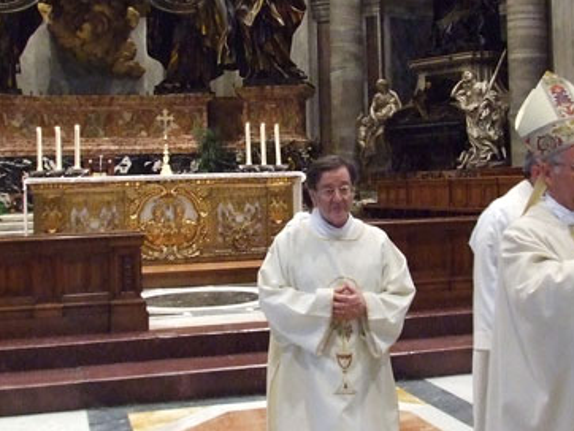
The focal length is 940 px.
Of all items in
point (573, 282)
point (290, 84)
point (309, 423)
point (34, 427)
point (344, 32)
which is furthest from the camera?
point (344, 32)

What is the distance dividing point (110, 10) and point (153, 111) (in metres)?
2.05

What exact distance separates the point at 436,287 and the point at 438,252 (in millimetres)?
281

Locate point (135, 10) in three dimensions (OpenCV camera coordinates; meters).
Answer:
(-2.55, -3.46, 15.81)

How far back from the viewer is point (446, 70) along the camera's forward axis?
16.4 meters

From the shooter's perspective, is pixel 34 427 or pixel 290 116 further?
pixel 290 116

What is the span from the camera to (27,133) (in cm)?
1520

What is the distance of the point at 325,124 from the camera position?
726 inches

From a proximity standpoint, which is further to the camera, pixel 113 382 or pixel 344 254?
pixel 113 382

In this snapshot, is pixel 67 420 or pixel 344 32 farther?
pixel 344 32

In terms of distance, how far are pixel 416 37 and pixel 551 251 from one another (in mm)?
16531

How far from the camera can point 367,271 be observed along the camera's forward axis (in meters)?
3.54

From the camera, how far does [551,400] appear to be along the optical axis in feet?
8.21

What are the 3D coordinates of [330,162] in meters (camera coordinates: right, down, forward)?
(0.16, -0.20, 3.46)

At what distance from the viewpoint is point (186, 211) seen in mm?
10017

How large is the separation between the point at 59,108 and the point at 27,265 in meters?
8.84

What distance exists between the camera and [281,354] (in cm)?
360

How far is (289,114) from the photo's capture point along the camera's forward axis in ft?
49.4

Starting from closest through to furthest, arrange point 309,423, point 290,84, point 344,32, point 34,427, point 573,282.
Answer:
1. point 573,282
2. point 309,423
3. point 34,427
4. point 290,84
5. point 344,32

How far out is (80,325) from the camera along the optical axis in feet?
22.7

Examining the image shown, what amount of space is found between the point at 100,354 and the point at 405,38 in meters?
13.2

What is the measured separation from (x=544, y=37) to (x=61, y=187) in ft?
27.3

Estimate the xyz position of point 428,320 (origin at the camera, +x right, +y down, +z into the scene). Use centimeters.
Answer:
(108, 80, 716)
